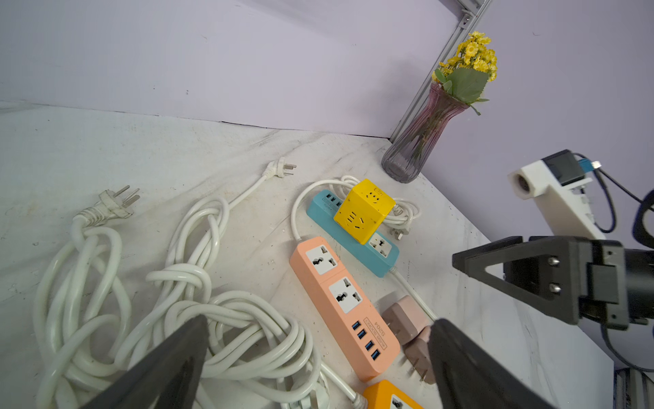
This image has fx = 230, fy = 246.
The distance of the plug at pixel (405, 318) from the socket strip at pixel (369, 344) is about 0.069 meters.
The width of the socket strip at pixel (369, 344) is 0.057 meters.
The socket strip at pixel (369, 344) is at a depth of 0.248 meters.
